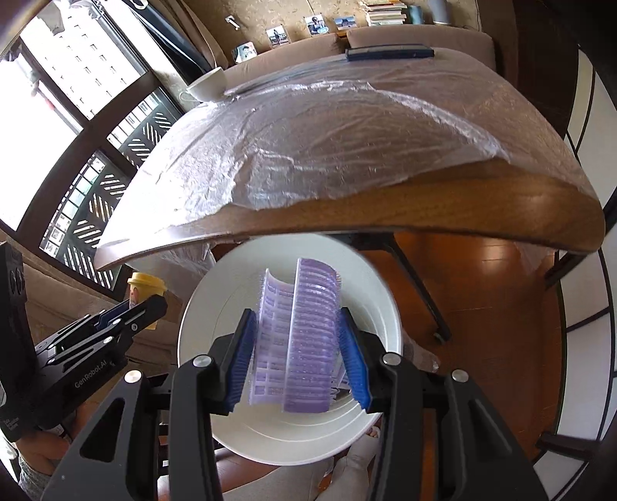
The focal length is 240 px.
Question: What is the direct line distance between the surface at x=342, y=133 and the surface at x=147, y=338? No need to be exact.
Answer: 41 inches

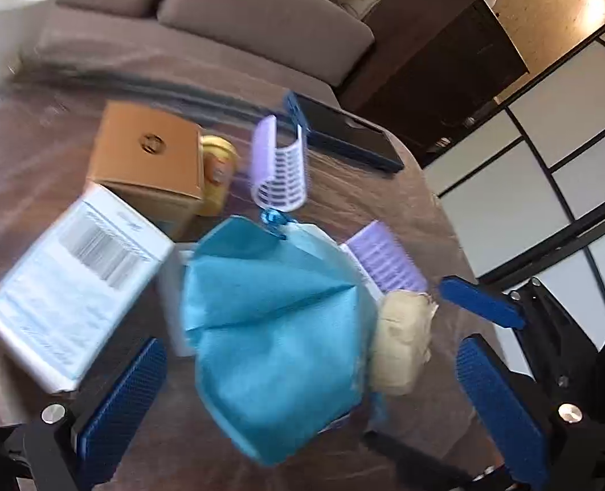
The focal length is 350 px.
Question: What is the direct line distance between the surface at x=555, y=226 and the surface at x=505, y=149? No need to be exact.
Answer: 16 inches

